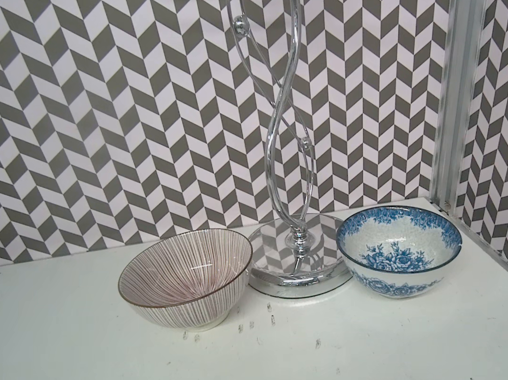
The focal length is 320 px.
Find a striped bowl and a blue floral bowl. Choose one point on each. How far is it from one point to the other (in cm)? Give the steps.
Striped bowl: pixel (181, 283), depth: about 37.0 cm
Blue floral bowl: pixel (399, 244), depth: about 39.3 cm
Gap in the image plane: about 26.3 cm
Depth gap = 39.3 - 37.0 = 2.3 cm
Distance = sqrt(gap in the image plane^2 + depth gap^2) = sqrt(26.3^2 + 2.3^2) = 26.4 cm
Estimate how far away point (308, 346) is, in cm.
29.3
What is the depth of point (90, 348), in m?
0.31
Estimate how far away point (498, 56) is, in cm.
41.6
